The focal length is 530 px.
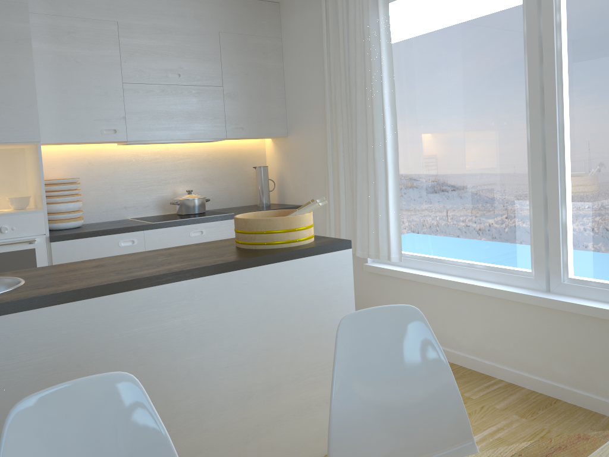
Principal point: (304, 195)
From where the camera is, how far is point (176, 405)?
1.96 m

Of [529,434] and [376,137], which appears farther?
[376,137]

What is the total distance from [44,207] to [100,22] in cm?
136

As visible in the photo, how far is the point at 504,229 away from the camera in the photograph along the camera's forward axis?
3059 mm

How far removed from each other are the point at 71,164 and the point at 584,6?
3487mm

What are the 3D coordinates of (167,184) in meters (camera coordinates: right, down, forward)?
(-1.15, -0.09, 4.40)

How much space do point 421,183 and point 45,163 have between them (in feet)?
8.90

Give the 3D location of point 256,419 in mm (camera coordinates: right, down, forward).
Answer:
(-197, 920, 2163)

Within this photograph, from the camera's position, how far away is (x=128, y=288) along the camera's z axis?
6.07 ft

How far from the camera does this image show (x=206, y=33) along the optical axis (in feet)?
13.6

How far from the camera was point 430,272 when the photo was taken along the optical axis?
346 cm

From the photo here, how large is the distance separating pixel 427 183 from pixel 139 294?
219 cm

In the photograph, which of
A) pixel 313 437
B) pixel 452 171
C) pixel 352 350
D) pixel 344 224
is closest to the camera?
pixel 352 350

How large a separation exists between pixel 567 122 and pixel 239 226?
5.74 feet

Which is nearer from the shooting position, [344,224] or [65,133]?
[65,133]

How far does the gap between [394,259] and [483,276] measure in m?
0.61

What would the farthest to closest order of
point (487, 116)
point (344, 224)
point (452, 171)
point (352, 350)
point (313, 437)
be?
point (344, 224) → point (452, 171) → point (487, 116) → point (313, 437) → point (352, 350)

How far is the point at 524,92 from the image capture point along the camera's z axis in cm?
288

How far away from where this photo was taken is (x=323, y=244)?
7.72 ft

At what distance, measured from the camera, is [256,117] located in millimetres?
4433

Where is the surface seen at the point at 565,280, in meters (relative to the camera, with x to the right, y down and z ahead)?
(1.37, 0.45, 2.77)

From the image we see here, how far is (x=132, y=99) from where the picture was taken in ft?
12.6

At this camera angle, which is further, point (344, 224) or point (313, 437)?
point (344, 224)
